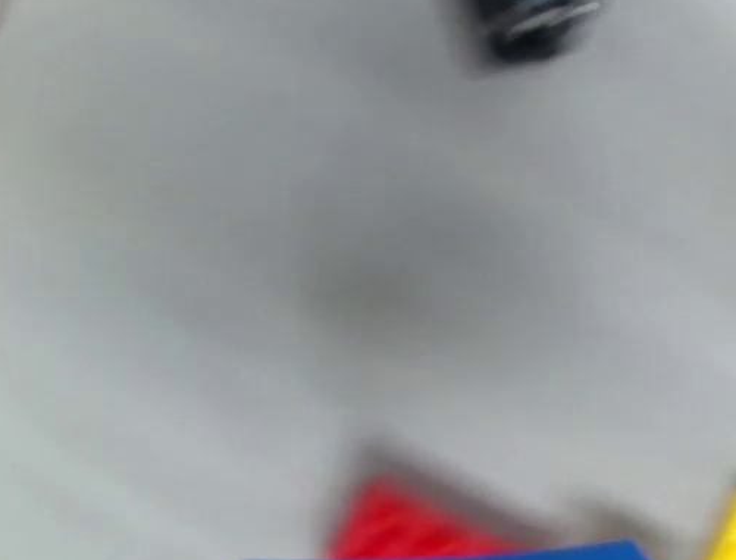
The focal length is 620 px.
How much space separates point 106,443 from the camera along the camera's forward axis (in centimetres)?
16.0

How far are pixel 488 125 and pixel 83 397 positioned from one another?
0.142 metres

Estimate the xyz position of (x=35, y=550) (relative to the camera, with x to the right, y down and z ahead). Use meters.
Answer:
(-0.108, 0.081, 0.156)

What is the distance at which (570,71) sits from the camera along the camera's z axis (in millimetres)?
176

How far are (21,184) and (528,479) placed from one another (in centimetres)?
17.8

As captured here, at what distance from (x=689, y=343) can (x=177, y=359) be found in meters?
0.153

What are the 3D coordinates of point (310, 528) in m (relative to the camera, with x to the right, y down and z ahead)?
(-0.017, 0.069, 0.162)

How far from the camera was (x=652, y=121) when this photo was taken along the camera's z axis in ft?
0.578

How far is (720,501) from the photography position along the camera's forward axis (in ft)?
0.552

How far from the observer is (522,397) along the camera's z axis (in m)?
0.167

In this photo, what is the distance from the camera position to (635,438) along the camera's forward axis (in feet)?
0.552

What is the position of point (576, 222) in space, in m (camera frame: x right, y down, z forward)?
(0.061, -0.017, 0.172)

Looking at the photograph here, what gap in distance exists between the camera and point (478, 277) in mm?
169

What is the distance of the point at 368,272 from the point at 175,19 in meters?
0.100

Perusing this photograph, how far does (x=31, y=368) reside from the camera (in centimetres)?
16.0

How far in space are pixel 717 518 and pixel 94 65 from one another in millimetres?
250

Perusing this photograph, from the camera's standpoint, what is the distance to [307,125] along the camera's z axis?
0.170 meters

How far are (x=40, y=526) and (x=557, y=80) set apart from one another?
0.695 ft
